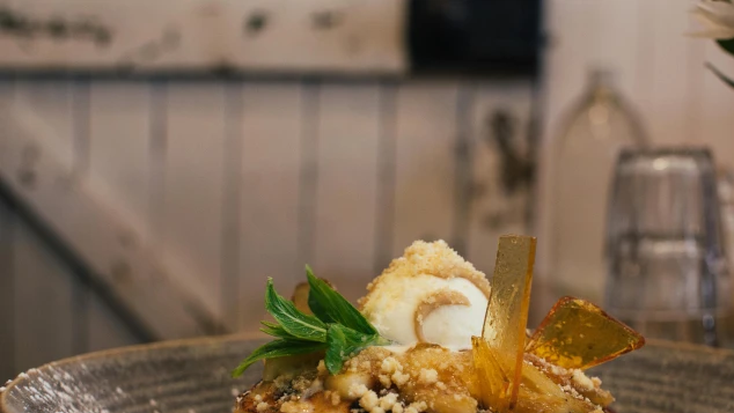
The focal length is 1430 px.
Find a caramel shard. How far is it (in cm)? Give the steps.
Location: (509, 307)
Opposite edges: (509, 406), (514, 235)
Span in the image = √((514 - 509)² + (406 - 235)²) = 171 px
Actual span ≈ 5.4 cm
Distance = focal length · actual span / span in the image = 1430 · 5.4 / 171 = 45.2 cm
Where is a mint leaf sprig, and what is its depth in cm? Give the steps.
Location: (314, 327)
Opposite edges: (262, 330), (373, 325)
Span in the image = √((373 - 262)² + (330 - 325)²) = 111 px
Actual span ≈ 3.5 cm
Distance = focal length · actual span / span in the image = 1430 · 3.5 / 111 = 45.1 cm
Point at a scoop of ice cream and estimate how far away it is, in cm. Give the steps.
Location: (428, 297)
Opposite edges: (360, 301), (487, 296)
Span in the image = √((487 - 360)² + (301 - 296)²) = 127 px
Actual span ≈ 4.3 cm
Distance = focal length · actual span / span in the image = 1430 · 4.3 / 127 = 48.4 cm
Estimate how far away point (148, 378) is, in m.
0.527
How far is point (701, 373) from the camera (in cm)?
54.8
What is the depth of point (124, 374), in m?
0.515
